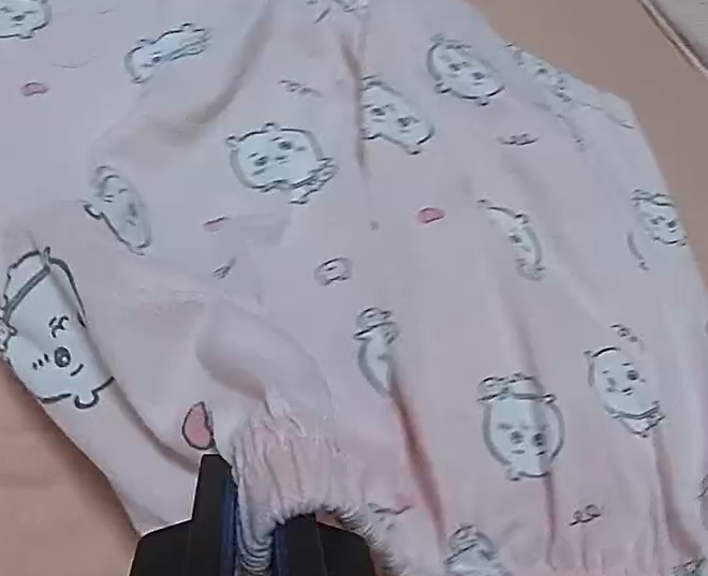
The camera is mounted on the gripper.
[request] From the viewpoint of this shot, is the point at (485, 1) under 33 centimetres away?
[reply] nope
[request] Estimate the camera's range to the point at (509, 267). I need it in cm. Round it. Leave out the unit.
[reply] 29
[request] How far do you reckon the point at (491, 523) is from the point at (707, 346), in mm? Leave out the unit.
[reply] 198
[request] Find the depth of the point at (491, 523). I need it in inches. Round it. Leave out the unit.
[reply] 9
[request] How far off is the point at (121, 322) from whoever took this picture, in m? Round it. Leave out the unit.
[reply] 0.19
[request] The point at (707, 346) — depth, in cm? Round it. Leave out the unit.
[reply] 34
